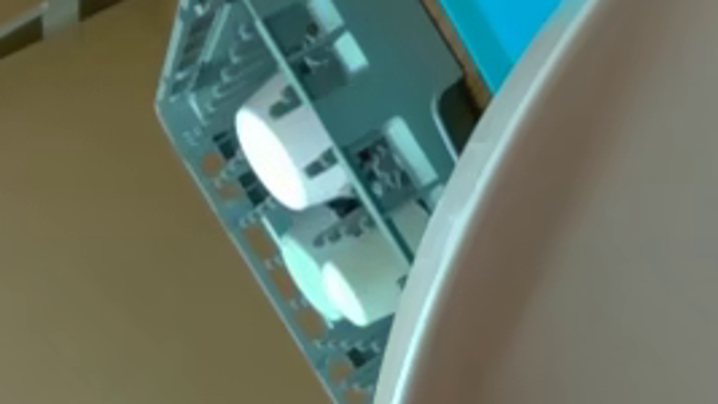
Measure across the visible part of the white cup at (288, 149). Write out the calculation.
True span ≈ 10.2 cm
Edges: (257, 91), (318, 202)
Span in pixels = √((318 - 257)² + (202 - 91)²) = 127 px
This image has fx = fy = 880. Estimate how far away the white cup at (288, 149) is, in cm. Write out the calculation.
Distance = focal length × true span / span in pixels = 880 × 10.2 / 127 = 70.7 cm
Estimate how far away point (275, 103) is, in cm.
66.8
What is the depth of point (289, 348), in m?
1.205
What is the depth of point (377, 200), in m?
0.560
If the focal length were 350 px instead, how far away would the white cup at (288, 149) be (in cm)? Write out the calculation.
Distance = focal length × true span / span in pixels = 350 × 10.2 / 127 = 28.1 cm
